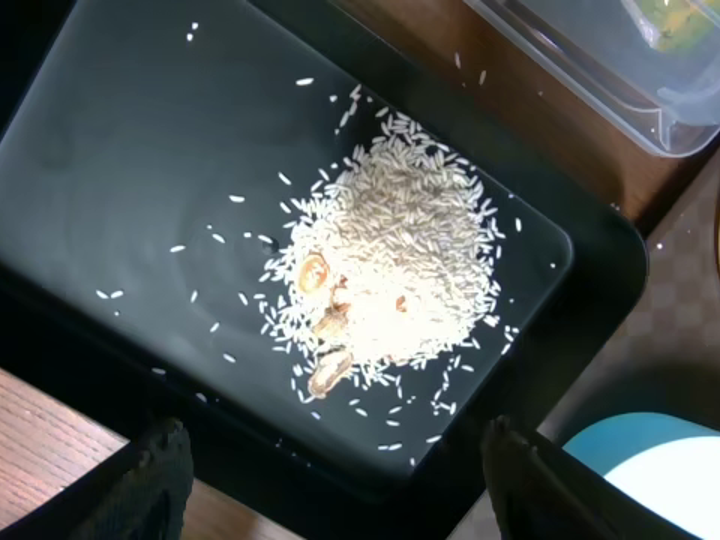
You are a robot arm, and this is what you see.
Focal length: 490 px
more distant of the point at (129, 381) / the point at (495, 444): The point at (129, 381).
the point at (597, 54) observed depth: 20.8 cm.
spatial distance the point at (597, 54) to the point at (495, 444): 18.6 cm.
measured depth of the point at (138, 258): 21.8 cm.
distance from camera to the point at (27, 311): 21.6 cm.
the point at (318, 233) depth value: 22.0 cm.
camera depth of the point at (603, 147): 22.8 cm.
